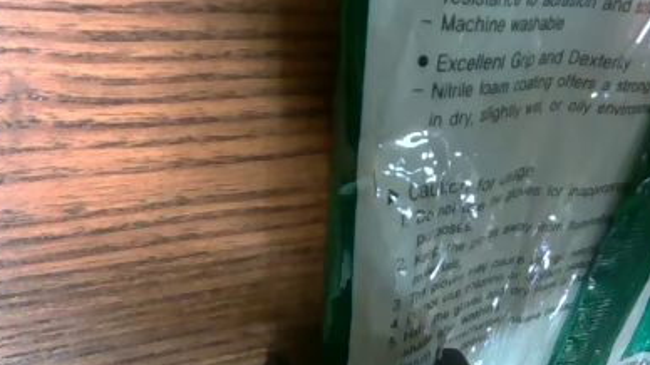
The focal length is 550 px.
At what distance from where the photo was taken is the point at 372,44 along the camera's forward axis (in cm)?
7.0

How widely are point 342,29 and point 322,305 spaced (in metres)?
0.049

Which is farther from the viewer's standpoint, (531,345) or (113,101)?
(531,345)

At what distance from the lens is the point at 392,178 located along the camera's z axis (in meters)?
0.079

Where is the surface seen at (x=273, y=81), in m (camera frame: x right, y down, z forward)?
(-0.007, -0.014, 0.076)

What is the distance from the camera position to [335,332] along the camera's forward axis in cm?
8.8

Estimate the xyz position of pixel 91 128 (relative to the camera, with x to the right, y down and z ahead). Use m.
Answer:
(-0.029, -0.007, 0.071)

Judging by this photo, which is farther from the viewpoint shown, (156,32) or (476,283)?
(476,283)

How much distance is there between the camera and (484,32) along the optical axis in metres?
0.074

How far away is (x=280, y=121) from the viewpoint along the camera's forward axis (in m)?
0.079

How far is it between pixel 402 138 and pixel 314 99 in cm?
1.4

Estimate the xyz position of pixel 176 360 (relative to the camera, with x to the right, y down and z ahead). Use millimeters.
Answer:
(-24, 29, 91)

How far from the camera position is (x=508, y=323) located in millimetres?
102

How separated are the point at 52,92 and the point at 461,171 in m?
0.056

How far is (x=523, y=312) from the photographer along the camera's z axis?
103 millimetres

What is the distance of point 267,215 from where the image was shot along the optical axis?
85 millimetres

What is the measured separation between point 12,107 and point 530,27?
69mm

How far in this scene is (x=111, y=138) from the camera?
72 mm

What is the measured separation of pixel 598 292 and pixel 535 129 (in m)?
0.045

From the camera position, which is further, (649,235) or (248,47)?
(649,235)
